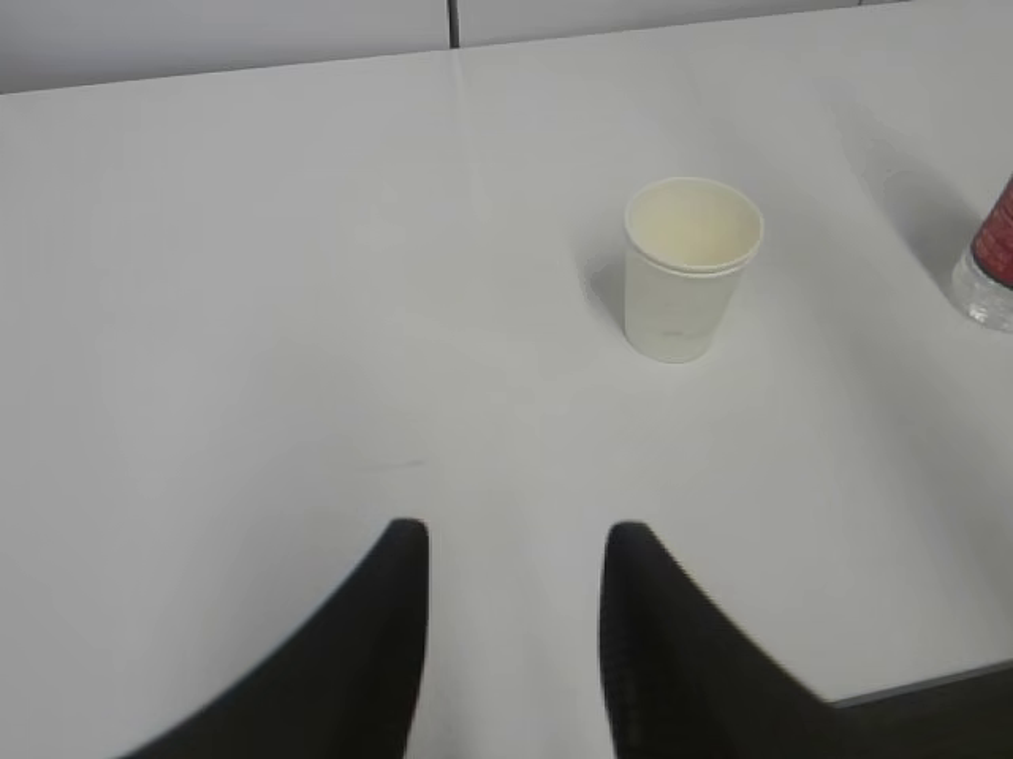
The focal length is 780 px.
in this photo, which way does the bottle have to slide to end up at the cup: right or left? left
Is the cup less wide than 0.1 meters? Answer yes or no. yes
